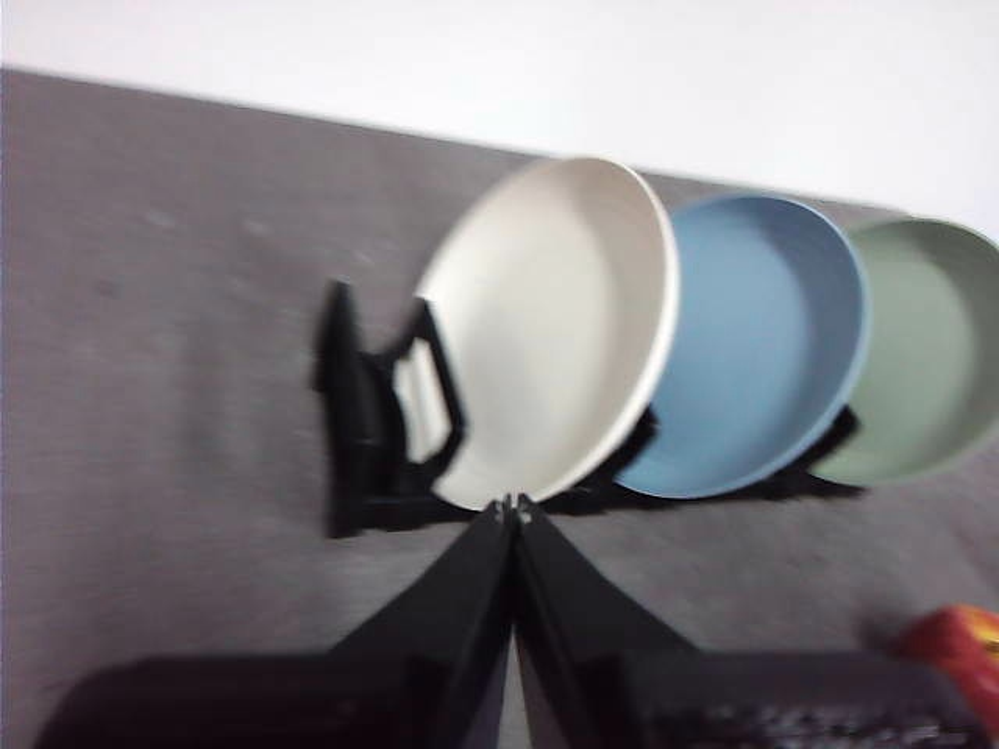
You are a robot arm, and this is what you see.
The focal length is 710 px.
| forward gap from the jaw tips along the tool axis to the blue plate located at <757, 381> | 0.281 m |
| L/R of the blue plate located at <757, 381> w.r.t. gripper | right |
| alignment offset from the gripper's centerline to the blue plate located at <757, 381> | right by 0.147 m; down by 0.080 m |
